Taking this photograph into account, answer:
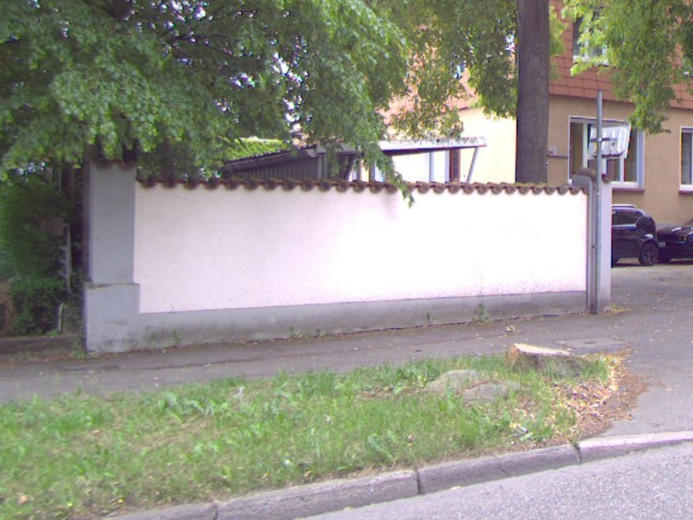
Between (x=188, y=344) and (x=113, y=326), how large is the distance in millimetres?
795

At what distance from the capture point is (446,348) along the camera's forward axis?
29.2 feet

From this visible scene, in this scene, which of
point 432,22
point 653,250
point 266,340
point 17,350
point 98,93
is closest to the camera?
point 98,93

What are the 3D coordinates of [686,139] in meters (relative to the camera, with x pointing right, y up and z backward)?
(10.61, 3.57, -24.31)

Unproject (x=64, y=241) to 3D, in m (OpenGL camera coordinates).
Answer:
(-3.00, 0.21, -9.44)

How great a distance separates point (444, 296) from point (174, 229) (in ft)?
11.3

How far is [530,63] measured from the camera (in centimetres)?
1237

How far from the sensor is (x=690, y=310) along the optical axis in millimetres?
11206

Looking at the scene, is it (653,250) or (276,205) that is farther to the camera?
(653,250)

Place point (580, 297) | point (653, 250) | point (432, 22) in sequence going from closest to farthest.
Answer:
point (580, 297), point (432, 22), point (653, 250)

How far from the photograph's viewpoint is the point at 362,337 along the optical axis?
973cm

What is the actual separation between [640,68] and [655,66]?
16.6 inches

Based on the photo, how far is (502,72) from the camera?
14.3 meters

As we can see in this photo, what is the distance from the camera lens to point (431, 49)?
15102 millimetres

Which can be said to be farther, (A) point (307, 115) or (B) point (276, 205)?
(B) point (276, 205)

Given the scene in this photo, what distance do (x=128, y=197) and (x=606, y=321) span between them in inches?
235

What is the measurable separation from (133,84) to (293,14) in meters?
1.69

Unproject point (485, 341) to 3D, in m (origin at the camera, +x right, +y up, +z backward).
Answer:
(1.57, -0.88, -9.14)

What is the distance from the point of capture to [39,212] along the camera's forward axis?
9.86 metres

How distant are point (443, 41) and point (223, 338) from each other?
6895mm

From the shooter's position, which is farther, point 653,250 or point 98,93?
point 653,250

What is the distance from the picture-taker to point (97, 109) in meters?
7.05

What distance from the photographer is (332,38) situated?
25.2 ft
